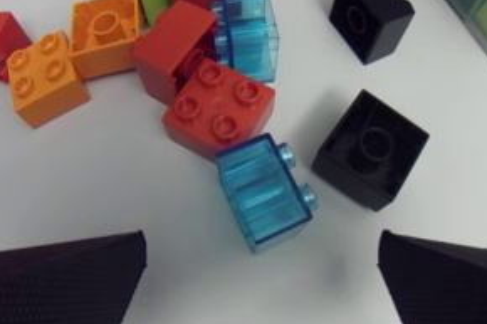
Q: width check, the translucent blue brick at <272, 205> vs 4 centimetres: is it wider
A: No.
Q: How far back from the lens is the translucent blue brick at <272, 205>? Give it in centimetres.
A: 11.5
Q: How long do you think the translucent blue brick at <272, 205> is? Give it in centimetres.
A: 3.4
